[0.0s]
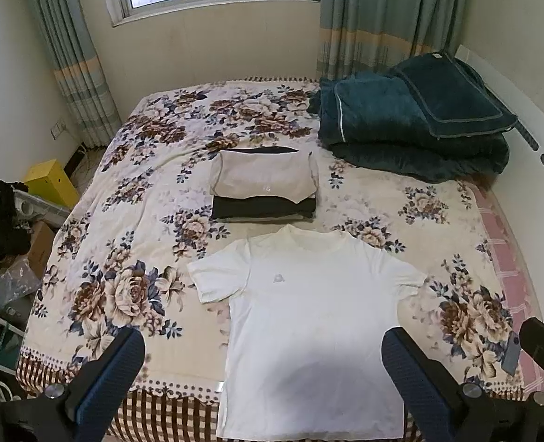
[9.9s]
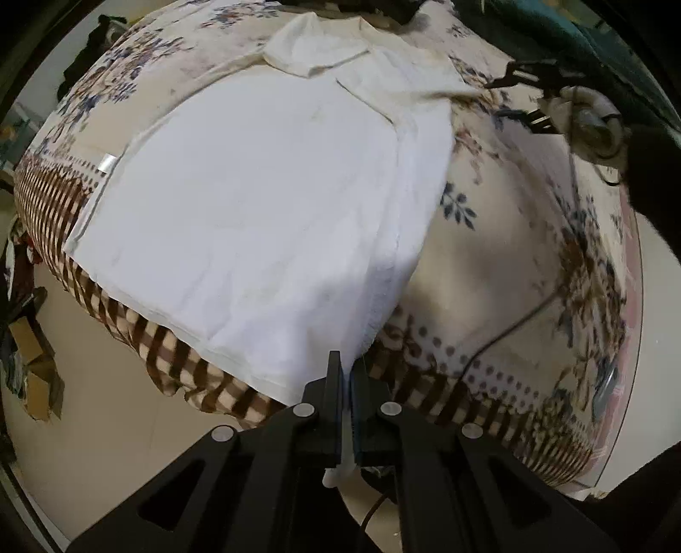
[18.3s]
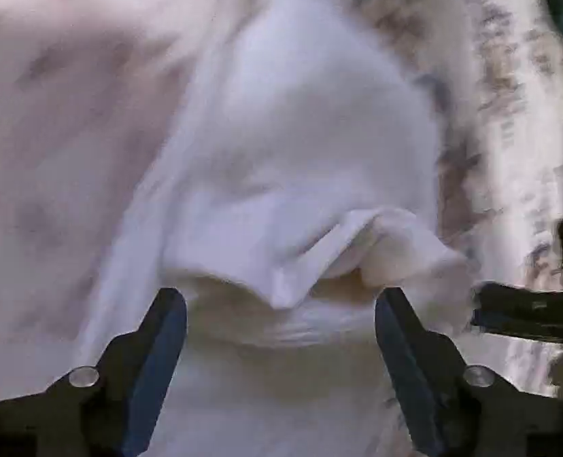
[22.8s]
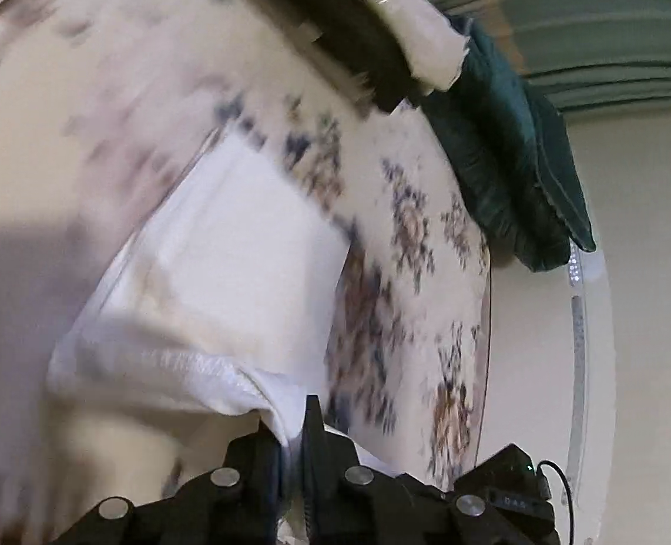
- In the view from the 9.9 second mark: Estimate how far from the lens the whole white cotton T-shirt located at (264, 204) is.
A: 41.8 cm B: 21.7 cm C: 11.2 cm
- B: 21.7 cm
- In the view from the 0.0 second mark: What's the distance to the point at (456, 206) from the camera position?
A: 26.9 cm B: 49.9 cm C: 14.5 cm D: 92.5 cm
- D: 92.5 cm
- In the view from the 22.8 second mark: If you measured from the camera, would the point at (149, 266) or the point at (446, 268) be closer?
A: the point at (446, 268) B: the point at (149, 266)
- B: the point at (149, 266)
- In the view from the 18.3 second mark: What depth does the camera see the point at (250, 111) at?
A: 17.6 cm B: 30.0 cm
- A: 17.6 cm
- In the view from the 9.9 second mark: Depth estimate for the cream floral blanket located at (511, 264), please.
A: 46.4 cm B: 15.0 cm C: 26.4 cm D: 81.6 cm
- C: 26.4 cm
